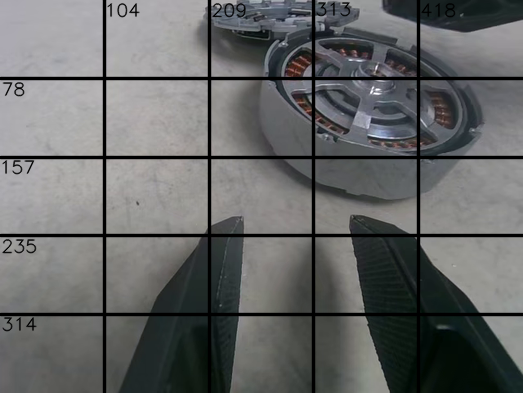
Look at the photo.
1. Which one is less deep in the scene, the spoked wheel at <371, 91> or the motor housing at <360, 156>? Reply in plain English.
The motor housing is closer to the camera.
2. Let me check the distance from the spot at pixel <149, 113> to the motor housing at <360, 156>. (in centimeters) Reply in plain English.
8.0 cm or so.
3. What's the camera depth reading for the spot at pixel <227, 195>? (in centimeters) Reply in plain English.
Around 10.3 cm.
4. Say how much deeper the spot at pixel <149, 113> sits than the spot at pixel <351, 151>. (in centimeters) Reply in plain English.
Estimated 3.6 cm.
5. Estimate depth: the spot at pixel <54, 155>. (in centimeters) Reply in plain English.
Depth: 10.6 cm.
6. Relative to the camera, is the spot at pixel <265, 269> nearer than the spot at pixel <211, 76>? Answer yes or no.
Yes.
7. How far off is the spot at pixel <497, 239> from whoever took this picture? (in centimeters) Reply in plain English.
Roughly 10.4 cm.
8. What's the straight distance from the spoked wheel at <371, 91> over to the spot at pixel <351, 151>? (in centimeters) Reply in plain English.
Best guess: 5.4 cm.
